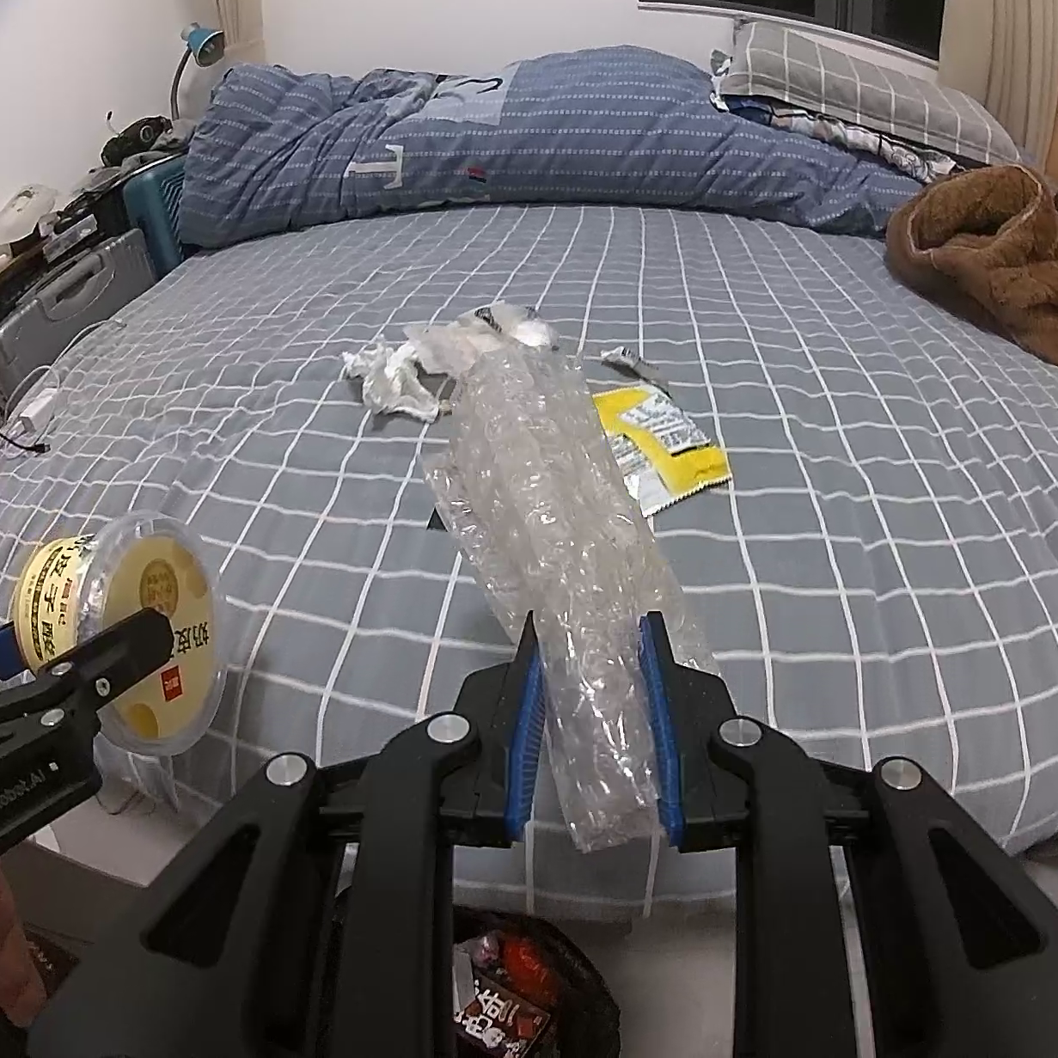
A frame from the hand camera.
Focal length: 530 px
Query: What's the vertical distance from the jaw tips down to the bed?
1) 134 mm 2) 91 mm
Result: 2
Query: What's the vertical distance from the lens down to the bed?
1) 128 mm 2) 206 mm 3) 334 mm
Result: 2
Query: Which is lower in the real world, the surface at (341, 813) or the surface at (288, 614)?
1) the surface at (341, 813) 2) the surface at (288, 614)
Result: 2
